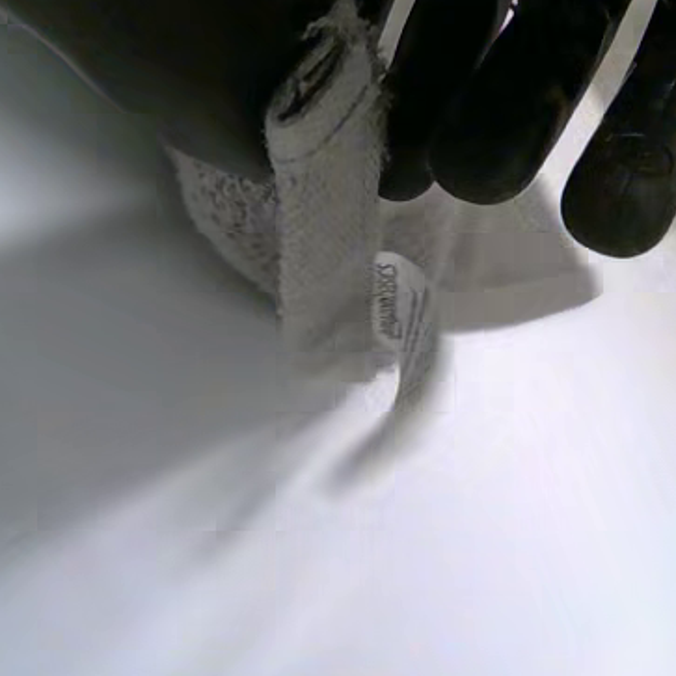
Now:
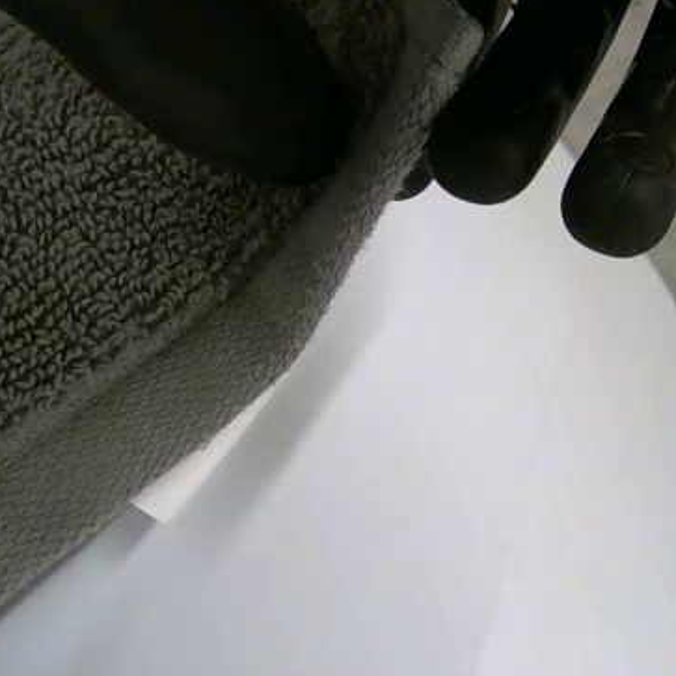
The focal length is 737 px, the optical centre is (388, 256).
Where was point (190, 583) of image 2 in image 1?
out of view
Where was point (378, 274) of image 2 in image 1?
[570, 502]
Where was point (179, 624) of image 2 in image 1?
out of view
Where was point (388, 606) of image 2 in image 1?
out of view
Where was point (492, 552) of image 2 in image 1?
out of view
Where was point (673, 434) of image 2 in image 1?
out of view
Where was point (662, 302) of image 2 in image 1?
out of view
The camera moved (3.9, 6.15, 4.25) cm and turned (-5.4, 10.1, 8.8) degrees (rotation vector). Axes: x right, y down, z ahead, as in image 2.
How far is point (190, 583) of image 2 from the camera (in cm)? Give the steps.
Same point in image 1: out of view, so can't triangulate
Estimated depth ≈ 17.6 cm
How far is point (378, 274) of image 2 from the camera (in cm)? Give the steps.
Same point in image 1: (570, 502)
Lens distortion: small
Without the rotation = (570, 502) rotated by (5.4, -10.1, -8.8) degrees = (462, 402)
Shift in y = 402 − 274 = 128 px
Pixels from centre = 402 − 256 = 146 px
Depth = (focal length × move down − pixels from centre × move ahead) / shift = (737 × 6.15 − 146 × 4.25) / 128 = (4532.55 − 620.5) / 128 = 3912.05 / 128 = 30.6 cm
